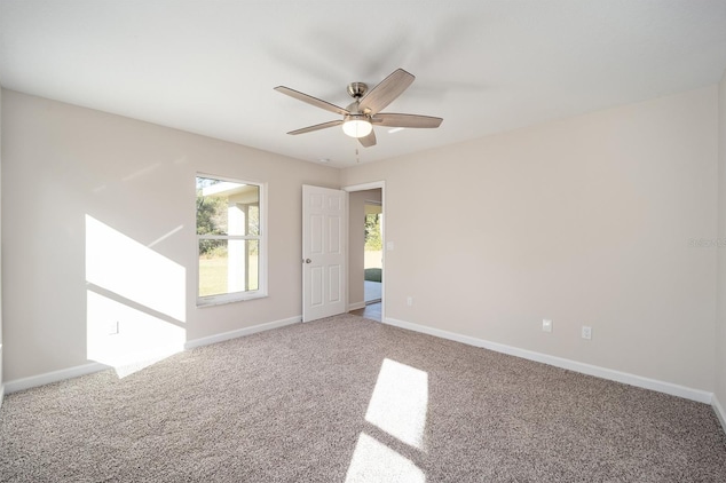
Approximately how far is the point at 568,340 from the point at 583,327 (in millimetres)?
187

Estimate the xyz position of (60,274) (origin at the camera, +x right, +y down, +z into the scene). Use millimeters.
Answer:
(-2640, 284, 2714)

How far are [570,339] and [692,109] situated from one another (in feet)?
7.01

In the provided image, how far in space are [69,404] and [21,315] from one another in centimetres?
88

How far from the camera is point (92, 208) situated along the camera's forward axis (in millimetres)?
2873

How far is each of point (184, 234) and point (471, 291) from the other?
3356mm

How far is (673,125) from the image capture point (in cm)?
252

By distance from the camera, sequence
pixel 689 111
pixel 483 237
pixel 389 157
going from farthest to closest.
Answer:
pixel 389 157
pixel 483 237
pixel 689 111

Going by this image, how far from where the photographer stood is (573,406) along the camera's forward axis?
2.32 metres

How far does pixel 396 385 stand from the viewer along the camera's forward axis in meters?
2.65

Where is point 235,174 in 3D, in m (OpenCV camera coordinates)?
(-1.62, -0.85, 3.94)

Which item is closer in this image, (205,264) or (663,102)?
(663,102)

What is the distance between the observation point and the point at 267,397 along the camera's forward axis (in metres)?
2.44

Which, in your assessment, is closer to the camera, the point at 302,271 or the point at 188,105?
the point at 188,105

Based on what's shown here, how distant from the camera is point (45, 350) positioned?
2.66 metres

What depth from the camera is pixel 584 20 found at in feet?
5.54

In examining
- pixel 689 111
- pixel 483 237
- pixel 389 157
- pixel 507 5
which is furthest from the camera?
pixel 389 157

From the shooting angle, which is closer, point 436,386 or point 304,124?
point 436,386

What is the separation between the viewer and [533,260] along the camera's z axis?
3252mm

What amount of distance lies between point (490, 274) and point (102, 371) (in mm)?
4036

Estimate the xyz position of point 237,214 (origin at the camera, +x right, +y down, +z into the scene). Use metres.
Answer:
(-1.66, -0.35, 4.11)

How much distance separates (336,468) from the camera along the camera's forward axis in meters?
1.69

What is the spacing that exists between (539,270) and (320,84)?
9.00ft
